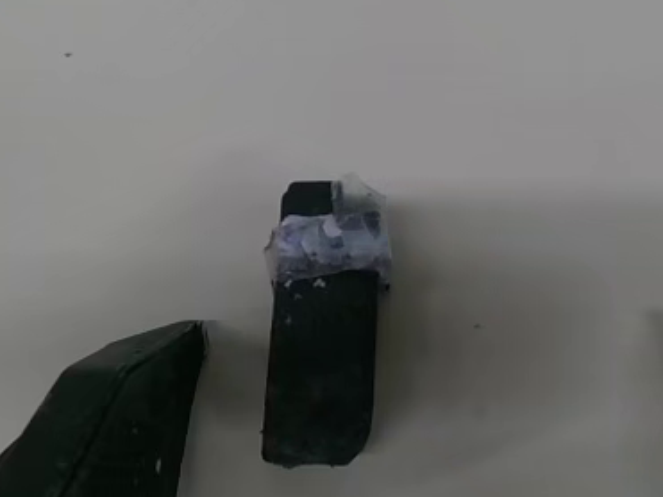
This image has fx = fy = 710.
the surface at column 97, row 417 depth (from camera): 7.0 cm.
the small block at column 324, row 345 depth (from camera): 9.0 cm.
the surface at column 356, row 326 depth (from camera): 9.0 cm.
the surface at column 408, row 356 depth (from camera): 10.3 cm.
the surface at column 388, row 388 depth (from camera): 10.2 cm.
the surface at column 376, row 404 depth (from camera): 10.2 cm.
